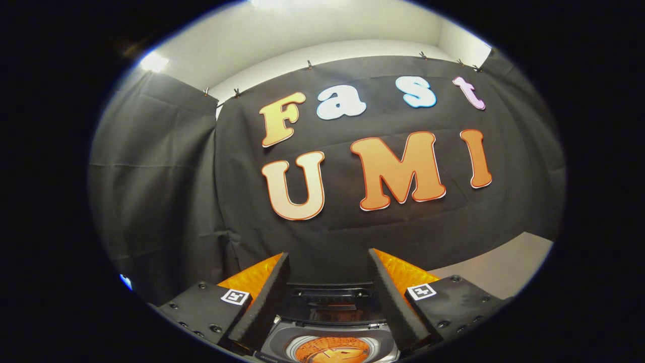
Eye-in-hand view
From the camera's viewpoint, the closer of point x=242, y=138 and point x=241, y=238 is point x=241, y=238.
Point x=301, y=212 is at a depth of 27 in.
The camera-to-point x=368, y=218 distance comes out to 24 in.
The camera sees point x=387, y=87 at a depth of 28 in.
